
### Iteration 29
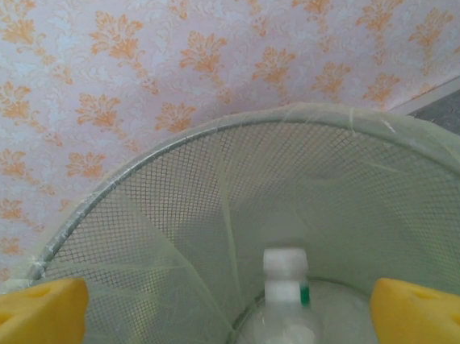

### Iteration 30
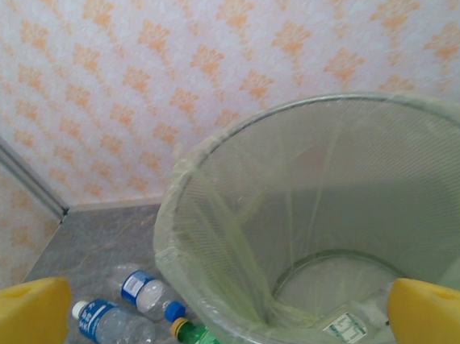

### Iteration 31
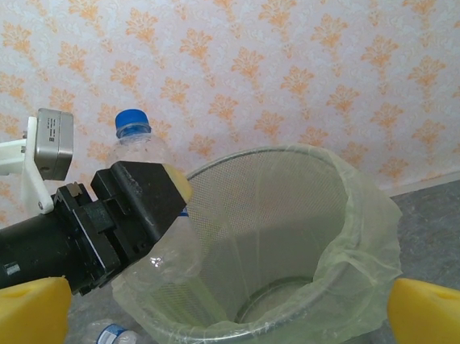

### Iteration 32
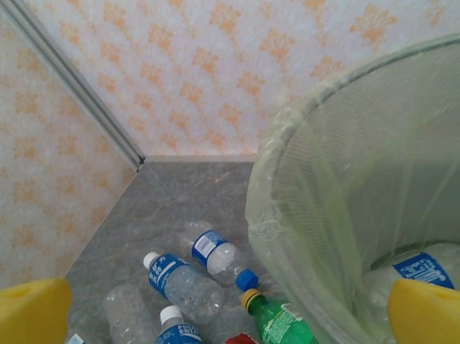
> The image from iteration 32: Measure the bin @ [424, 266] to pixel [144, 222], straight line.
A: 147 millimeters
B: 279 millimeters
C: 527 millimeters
C
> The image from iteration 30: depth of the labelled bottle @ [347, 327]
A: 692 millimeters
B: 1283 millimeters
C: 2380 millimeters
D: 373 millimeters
D
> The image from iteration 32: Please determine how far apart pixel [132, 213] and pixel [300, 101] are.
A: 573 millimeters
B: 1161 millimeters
A
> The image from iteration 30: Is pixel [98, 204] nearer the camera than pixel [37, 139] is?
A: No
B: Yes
A
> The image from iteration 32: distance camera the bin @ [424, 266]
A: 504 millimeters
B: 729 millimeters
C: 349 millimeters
C
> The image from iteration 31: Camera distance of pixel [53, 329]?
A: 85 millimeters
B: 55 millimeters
A
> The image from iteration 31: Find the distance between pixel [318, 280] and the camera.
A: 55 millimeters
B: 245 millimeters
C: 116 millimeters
B
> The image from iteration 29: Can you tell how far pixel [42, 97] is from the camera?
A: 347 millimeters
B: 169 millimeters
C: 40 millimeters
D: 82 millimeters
A
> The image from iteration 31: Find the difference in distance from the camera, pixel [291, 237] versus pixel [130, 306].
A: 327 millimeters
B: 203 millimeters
B
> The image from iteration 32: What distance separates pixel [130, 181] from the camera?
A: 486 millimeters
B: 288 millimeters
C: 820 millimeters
C
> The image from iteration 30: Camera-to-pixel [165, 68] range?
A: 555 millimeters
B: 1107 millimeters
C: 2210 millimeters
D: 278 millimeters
A
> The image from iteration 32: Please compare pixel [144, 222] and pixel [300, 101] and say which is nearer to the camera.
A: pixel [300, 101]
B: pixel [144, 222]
A
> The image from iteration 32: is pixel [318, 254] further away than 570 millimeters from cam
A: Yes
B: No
B
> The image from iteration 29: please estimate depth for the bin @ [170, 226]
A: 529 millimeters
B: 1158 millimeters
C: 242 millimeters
C
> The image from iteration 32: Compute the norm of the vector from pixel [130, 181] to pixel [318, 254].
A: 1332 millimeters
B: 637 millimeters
B
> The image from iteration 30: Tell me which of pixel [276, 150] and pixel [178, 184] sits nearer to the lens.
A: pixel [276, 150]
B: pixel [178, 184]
B
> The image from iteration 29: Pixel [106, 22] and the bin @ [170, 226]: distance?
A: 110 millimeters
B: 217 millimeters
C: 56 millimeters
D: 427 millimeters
B
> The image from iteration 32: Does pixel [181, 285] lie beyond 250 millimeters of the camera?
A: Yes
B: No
A
